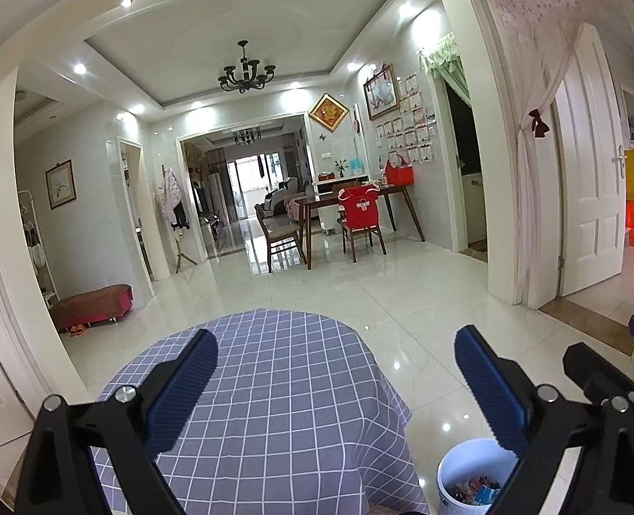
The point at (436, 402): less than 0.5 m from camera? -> no
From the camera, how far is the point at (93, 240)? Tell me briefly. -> Estimated at 2.89 m.
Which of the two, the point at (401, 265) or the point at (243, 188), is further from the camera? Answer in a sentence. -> The point at (243, 188) is farther.
